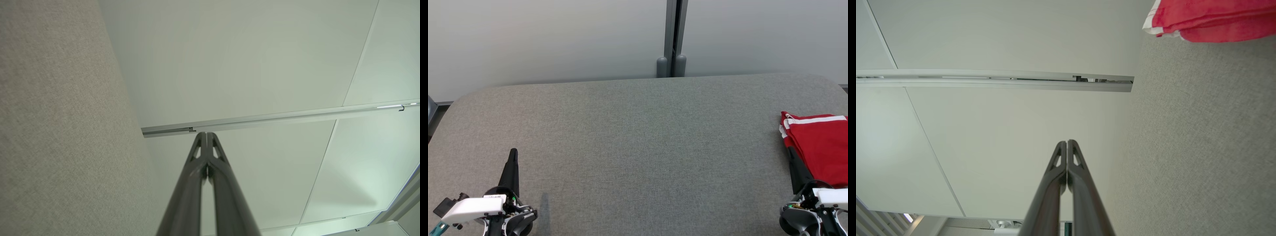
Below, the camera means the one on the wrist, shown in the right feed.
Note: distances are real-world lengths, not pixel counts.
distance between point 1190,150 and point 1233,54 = 4.0 in
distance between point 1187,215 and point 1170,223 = 1.4 in
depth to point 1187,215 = 7.0 in
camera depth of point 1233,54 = 5.4 in
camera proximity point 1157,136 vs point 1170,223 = point 1170,223
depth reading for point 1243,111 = 5.0 in
